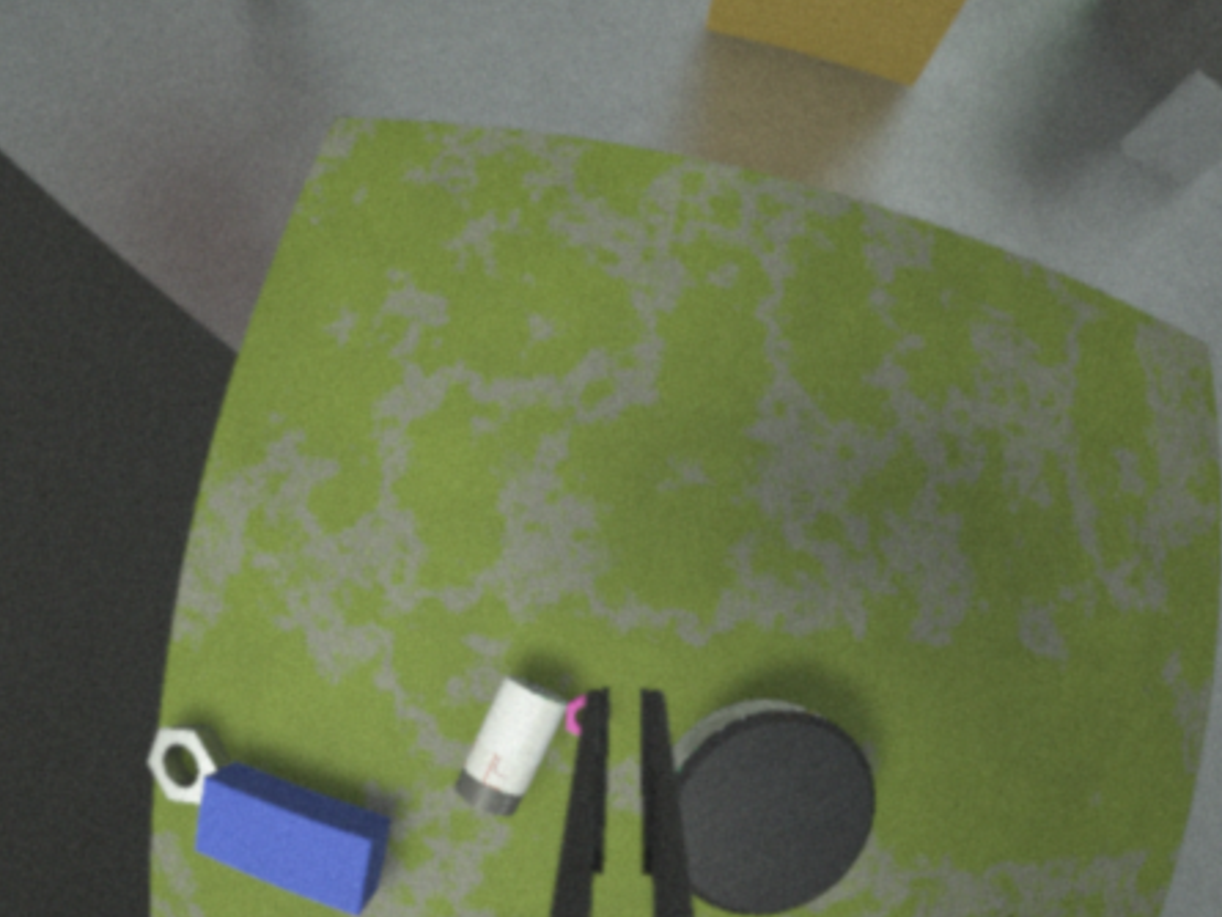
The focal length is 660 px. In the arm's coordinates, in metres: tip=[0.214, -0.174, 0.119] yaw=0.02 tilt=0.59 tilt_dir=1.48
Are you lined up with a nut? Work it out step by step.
Nut: at (174, 761)
Where the gripper would land: (599, 650)
Error right in the image ≈ -0.190 m
Error up in the image ≈ -0.062 m
Image right, in the arm's axes = (cos(yaw), sin(yaw)) = (cos(0.02), sin(0.02)) = (1.000, 0.020)
Image up, in the arm's axes = (-sin(yaw), cos(yaw)) = (-0.020, 1.000)
Move = error right × image right + error up × image up = -0.190 × (1.000, 0.020) + (-0.062) × (-0.020, 1.000) = (-0.189, -0.066) m
Goal = tip + move = (0.214, -0.174) + (-0.189, -0.066) = (0.025, -0.240) m
Distance to move = √((-0.189)² + (-0.066)²) = 0.200 m
Lined up (within 0.02 m)? 0.200 ≥ 0.02, so no
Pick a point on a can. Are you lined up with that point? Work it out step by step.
Can: at (770, 805)
Where the gripper would land: (599, 650)
Error right in the image ≈ 0.062 m
Error up in the image ≈ -0.056 m
Image right, in the arm's axes = (cos(yaw), sin(yaw)) = (cos(0.02), sin(0.02)) = (1.000, 0.020)
Image up, in the arm's axes = (-sin(yaw), cos(yaw)) = (-0.020, 1.000)
Move = error right × image right + error up × image up = 0.062 × (1.000, 0.020) + (-0.056) × (-0.020, 1.000) = (0.063, -0.055) m
Goal = tip + move = (0.214, -0.174) + (0.063, -0.055) = (0.277, -0.229) m
Distance to move = √(0.063² + (-0.055)²) = 0.084 m
Lined up (within 0.02 m)? 0.084 ≥ 0.02, so no
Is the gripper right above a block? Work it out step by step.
Block: at (292, 836)
Where the gripper would land: (599, 650)
Error right in the image ≈ -0.119 m
Error up in the image ≈ -0.078 m
Image right, in the arm's axes = (cos(yaw), sin(yaw)) = (cos(0.02), sin(0.02)) = (1.000, 0.020)
Image up, in the arm's axes = (-sin(yaw), cos(yaw)) = (-0.020, 1.000)
Move = error right × image right + error up × image up = -0.119 × (1.000, 0.020) + (-0.078) × (-0.020, 1.000) = (-0.117, -0.080) m
Goal = tip + move = (0.214, -0.174) + (-0.117, -0.080) = (0.097, -0.254) m
Distance to move = √((-0.117)² + (-0.080)²) = 0.142 m
Lined up (within 0.02 m)? 0.142 ≥ 0.02, so no
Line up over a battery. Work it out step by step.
Battery: at (509, 745)
Where the gripper would land: (599, 650)
Error right in the image ≈ -0.033 m
Error up in the image ≈ -0.034 m
Image right, in the arm's axes = (cos(yaw), sin(yaw)) = (cos(0.02), sin(0.02)) = (1.000, 0.020)
Image up, in the arm's axes = (-sin(yaw), cos(yaw)) = (-0.020, 1.000)
Move = error right × image right + error up × image up = -0.033 × (1.000, 0.020) + (-0.034) × (-0.020, 1.000) = (-0.032, -0.035) m
Goal = tip + move = (0.214, -0.174) + (-0.032, -0.035) = (0.182, -0.209) m
Distance to move = √((-0.032)² + (-0.035)²) = 0.047 m
Lined up to begin with (within 0.02 m)? 0.047 ≥ 0.02, so no
